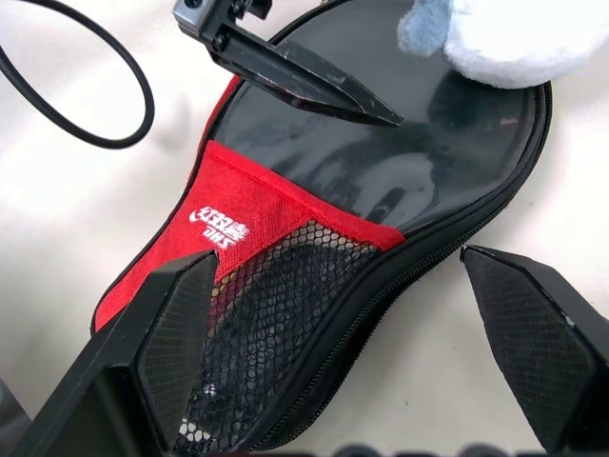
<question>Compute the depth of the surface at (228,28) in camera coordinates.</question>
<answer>13.7 centimeters.</answer>
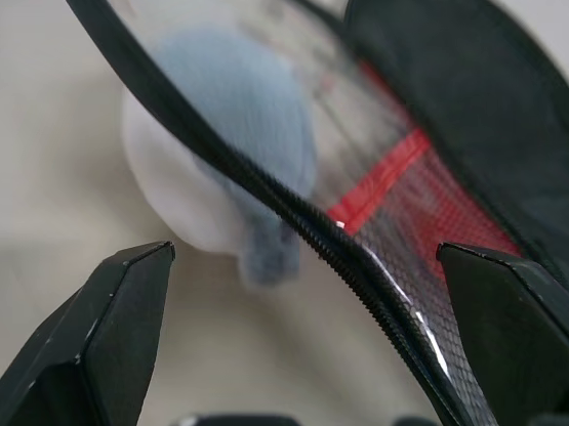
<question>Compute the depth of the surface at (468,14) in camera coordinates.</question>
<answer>29.7 centimeters.</answer>
